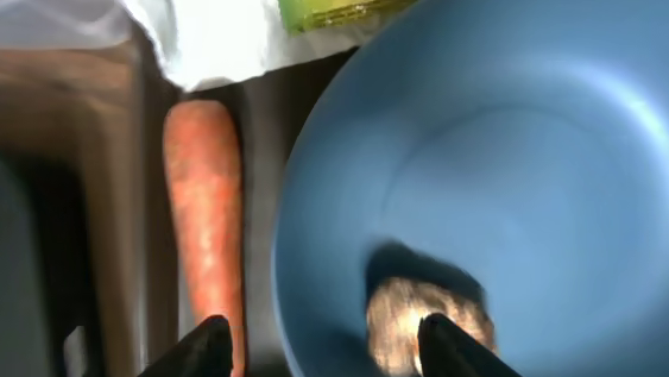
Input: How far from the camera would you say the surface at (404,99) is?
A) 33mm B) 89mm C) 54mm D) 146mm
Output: D)
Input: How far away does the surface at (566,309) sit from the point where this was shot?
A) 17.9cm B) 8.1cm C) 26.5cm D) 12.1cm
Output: A)
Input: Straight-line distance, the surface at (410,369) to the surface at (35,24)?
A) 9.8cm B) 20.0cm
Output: B)
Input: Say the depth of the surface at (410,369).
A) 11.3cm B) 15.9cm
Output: B)
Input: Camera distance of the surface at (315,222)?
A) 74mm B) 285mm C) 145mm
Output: C)
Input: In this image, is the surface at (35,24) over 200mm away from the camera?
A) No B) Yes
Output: A)
